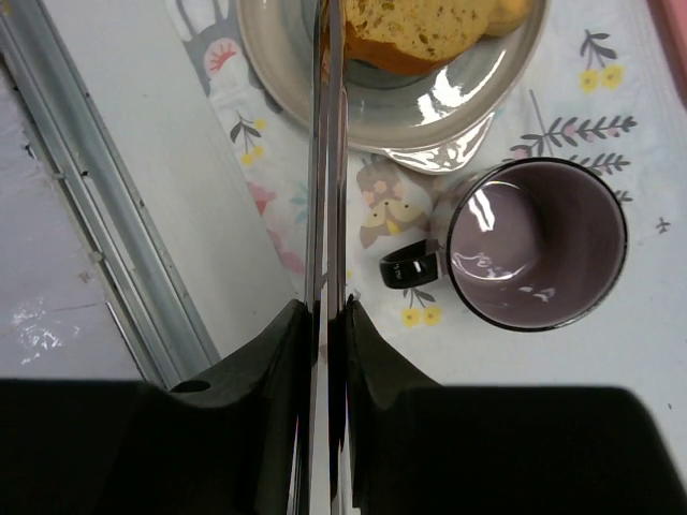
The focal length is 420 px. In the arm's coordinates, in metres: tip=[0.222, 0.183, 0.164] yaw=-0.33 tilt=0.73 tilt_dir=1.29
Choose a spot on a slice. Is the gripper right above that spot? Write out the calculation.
Slice: pixel (424, 26)
Going straight down, the gripper lands at: (346, 254)
Error right in the picture ≈ 0.042 m
Error up in the picture ≈ 0.124 m
Picture right, in the arm's axes = (cos(yaw), sin(yaw)) = (cos(-0.33), sin(-0.33)) = (0.946, -0.324)
Picture up, in the arm's axes = (-sin(yaw), cos(yaw)) = (0.324, 0.946)
Move = error right * picture right + error up * picture up = 0.042 * (0.946, -0.324) + 0.124 * (0.324, 0.946) = (0.080, 0.104) m
New position = tip + move = (0.222, 0.183) + (0.080, 0.104) = (0.302, 0.287) m
Length of the move = sqrt(0.080^2 + 0.104^2) = 0.131 m
Lined up (within 0.02 m)? 0.131 >= 0.02, so no
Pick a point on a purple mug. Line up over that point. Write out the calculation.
Purple mug: pixel (534, 246)
Going straight down, the gripper lands at: (346, 254)
Error right in the picture ≈ 0.128 m
Error up in the picture ≈ 0.008 m
Picture right, in the arm's axes = (cos(yaw), sin(yaw)) = (cos(-0.33), sin(-0.33)) = (0.946, -0.324)
Picture up, in the arm's axes = (-sin(yaw), cos(yaw)) = (0.324, 0.946)
Move = error right * picture right + error up * picture up = 0.128 * (0.946, -0.324) + 0.008 * (0.324, 0.946) = (0.124, -0.034) m
New position = tip + move = (0.222, 0.183) + (0.124, -0.034) = (0.346, 0.149) m
Length of the move = sqrt(0.124^2 + (-0.034)^2) = 0.129 m
Lined up already (within 0.02 m)? 0.129 >= 0.02, so no
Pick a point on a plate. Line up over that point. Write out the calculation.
Plate: pixel (429, 107)
Going straight down, the gripper lands at: (346, 254)
Error right in the picture ≈ 0.055 m
Error up in the picture ≈ 0.097 m
Picture right, in the arm's axes = (cos(yaw), sin(yaw)) = (cos(-0.33), sin(-0.33)) = (0.946, -0.324)
Picture up, in the arm's axes = (-sin(yaw), cos(yaw)) = (0.324, 0.946)
Move = error right * picture right + error up * picture up = 0.055 * (0.946, -0.324) + 0.097 * (0.324, 0.946) = (0.083, 0.074) m
New position = tip + move = (0.222, 0.183) + (0.083, 0.074) = (0.305, 0.257) m
Length of the move = sqrt(0.083^2 + 0.074^2) = 0.111 m
Lined up already (within 0.02 m)? 0.111 >= 0.02, so no
